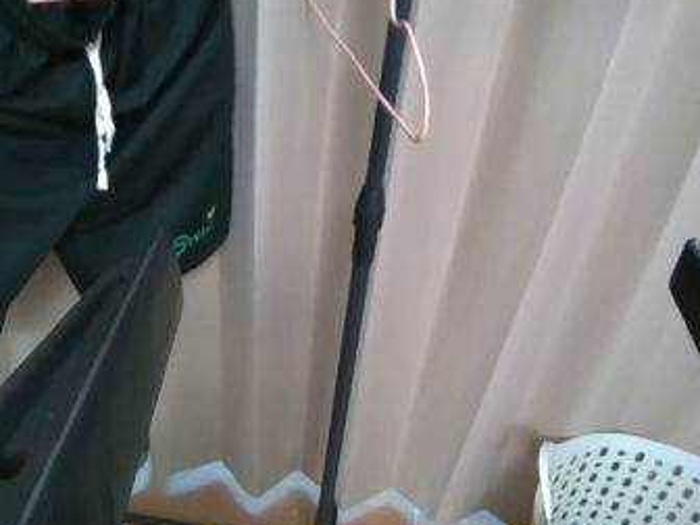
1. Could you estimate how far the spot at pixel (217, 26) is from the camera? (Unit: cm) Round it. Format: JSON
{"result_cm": 81}
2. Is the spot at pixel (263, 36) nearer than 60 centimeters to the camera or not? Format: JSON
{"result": false}
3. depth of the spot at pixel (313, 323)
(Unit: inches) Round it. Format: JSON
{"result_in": 47}
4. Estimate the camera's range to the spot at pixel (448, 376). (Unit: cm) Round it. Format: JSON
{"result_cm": 118}
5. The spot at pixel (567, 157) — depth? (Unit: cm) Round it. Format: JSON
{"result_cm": 88}
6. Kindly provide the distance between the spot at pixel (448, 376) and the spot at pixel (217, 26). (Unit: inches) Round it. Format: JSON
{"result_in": 27}
